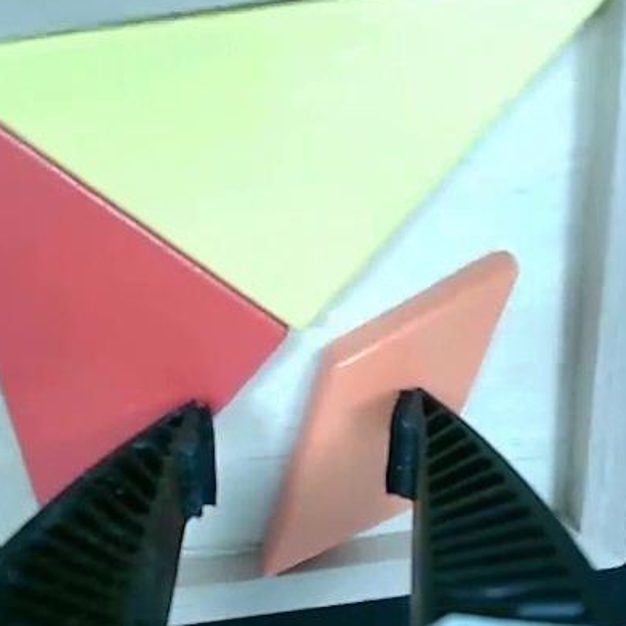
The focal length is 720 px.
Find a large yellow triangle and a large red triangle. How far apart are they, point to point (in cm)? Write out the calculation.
Large yellow triangle: pixel (271, 136), depth: about 11.4 cm
Large red triangle: pixel (108, 330), depth: about 12.7 cm
Difference in the image plane: about 4.2 cm
Depth difference = 12.7 - 11.4 = 1.3 cm
Total distance = sqrt(difference in the image plane^2 + depth difference^2) = sqrt(4.2^2 + 1.3^2) = 4.4 cm
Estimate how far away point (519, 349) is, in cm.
13.6
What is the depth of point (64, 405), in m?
0.133
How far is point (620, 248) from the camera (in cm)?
12.7
